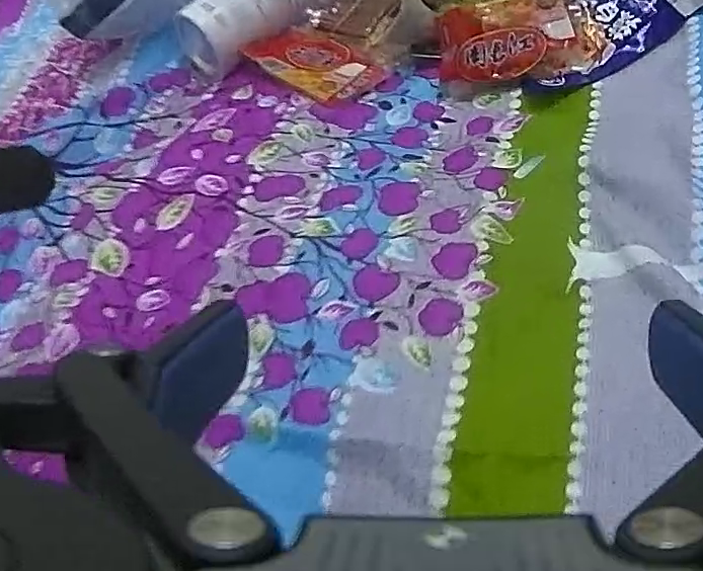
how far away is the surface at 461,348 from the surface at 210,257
Looks like 15.0 centimeters.
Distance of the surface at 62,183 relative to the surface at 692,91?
I'd say 39.0 centimeters.
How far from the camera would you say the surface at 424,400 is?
30.2 centimeters from the camera.
